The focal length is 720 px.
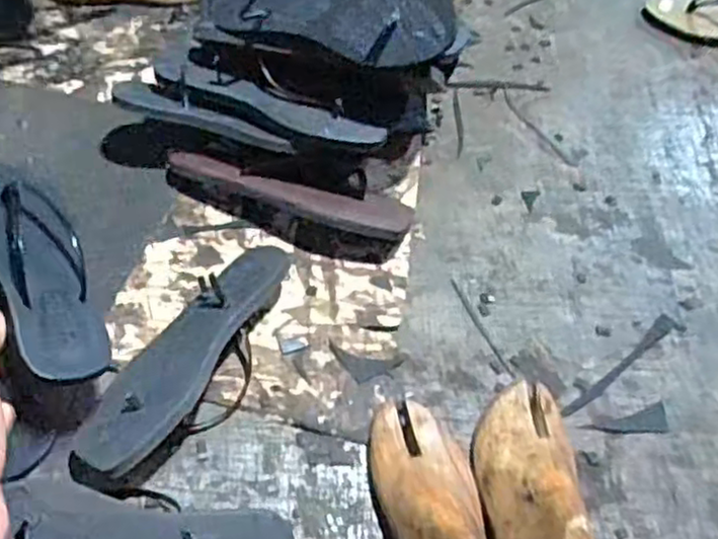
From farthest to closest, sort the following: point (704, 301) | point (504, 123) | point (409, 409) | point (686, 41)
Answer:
1. point (686, 41)
2. point (504, 123)
3. point (704, 301)
4. point (409, 409)

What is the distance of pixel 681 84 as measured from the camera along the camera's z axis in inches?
38.49

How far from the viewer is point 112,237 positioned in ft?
2.325

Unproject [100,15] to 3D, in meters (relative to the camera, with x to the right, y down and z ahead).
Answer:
(-0.353, -0.347, 0.948)

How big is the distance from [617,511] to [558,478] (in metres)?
0.096

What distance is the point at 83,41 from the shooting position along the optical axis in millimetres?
909

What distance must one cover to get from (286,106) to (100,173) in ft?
0.729

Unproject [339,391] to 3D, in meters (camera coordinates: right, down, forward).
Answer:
(-0.019, 0.111, 0.656)

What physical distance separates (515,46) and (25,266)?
708 mm

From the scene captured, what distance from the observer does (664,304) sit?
2.546 feet

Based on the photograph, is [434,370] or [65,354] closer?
[65,354]

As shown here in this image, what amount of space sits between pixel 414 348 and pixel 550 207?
0.250 m

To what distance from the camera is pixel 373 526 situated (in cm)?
60.0

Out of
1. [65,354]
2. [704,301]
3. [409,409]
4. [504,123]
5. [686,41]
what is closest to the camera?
[65,354]

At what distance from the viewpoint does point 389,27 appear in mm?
658

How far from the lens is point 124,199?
743 millimetres

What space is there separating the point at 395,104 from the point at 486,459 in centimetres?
34.4

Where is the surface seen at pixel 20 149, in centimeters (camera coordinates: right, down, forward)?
(-38.3, -13.6, 77.2)

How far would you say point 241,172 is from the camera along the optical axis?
2.485ft

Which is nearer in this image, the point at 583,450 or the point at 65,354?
the point at 65,354

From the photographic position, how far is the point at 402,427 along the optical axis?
63.3 centimetres

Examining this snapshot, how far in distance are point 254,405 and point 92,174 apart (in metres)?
0.327

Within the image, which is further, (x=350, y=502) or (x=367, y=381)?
(x=367, y=381)
